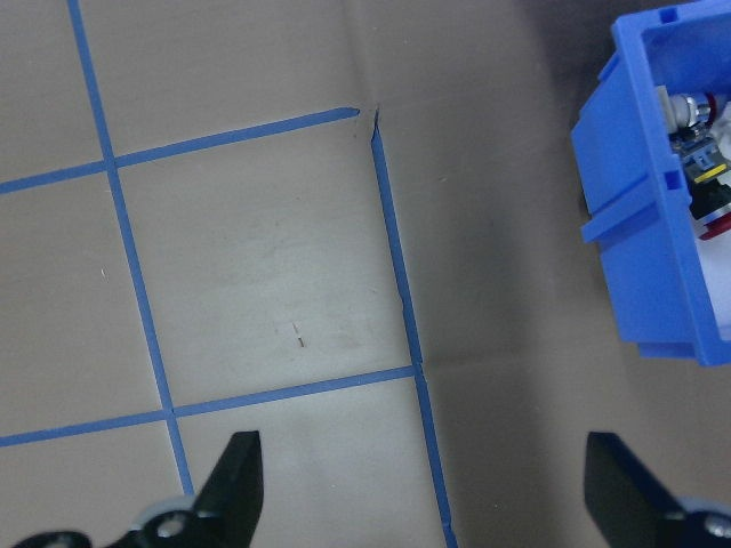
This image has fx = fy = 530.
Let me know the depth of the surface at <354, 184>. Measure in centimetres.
The camera is 46.6 centimetres from the surface at <354, 184>.
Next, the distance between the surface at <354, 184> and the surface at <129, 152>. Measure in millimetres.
The distance is about 205 millimetres.
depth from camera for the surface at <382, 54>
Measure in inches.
I'd say 17.8 inches.
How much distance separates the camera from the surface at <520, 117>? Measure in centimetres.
Close to 45.1 centimetres.
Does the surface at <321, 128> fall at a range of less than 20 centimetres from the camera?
No
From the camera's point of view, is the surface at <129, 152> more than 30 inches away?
No
